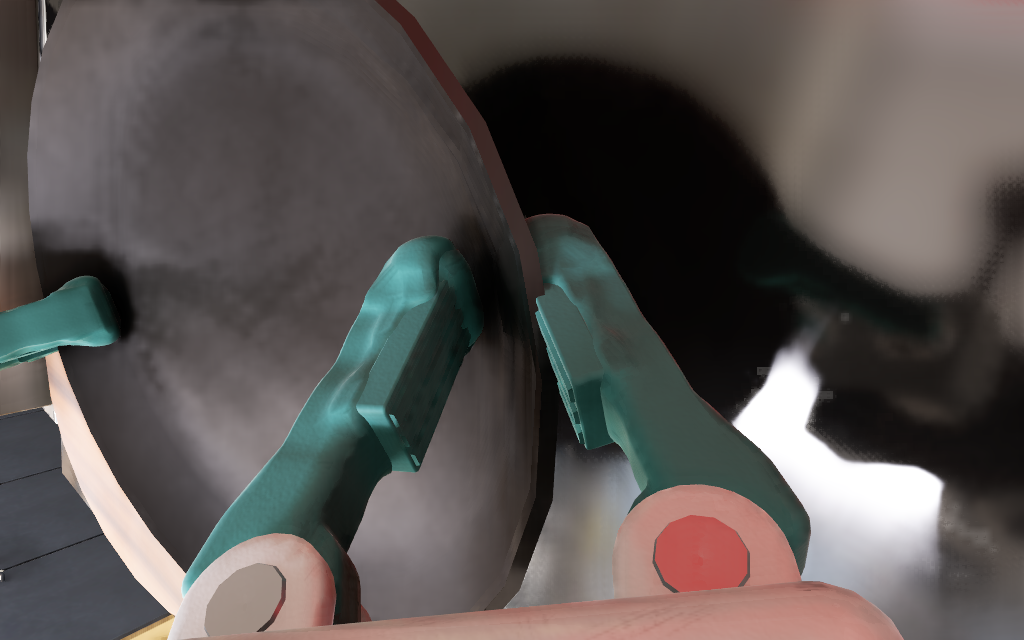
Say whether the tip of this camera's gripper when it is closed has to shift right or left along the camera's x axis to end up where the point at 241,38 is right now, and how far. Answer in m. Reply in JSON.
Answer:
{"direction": "left", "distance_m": 0.067}

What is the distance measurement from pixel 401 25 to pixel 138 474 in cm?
19.3

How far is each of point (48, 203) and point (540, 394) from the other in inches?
8.82

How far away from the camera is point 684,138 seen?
16.7cm

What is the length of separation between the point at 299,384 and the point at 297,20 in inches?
3.65

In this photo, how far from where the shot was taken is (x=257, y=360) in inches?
7.27

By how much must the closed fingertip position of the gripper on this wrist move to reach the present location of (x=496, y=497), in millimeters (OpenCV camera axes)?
(0, 45, 3)

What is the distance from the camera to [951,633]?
14.5 centimetres

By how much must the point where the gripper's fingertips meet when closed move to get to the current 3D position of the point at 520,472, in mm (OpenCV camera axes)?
(5, 38, -8)

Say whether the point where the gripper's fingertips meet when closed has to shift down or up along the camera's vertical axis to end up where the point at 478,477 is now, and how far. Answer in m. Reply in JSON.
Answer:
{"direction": "down", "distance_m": 0.044}

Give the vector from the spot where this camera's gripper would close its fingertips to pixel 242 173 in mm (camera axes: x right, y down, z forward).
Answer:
(-72, -31, 51)

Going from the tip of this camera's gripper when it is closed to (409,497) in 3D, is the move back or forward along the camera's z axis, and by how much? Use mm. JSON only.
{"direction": "forward", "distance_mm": 29}

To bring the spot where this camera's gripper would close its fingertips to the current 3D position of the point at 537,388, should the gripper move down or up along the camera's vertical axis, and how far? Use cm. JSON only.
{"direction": "down", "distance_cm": 2.1}

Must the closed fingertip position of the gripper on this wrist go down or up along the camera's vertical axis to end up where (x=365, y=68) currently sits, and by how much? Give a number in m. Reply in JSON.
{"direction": "up", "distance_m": 0.045}

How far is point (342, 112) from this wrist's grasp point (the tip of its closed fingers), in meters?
0.057

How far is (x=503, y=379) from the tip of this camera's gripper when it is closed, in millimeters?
22

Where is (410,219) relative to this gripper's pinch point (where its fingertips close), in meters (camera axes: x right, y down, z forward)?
(-0.019, -0.013, 0.014)

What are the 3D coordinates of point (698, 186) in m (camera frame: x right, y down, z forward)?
(0.050, -0.036, 0.166)

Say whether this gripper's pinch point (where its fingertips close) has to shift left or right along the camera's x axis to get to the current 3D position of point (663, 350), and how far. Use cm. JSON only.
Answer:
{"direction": "right", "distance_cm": 2.4}

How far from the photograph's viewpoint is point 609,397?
0.282 feet
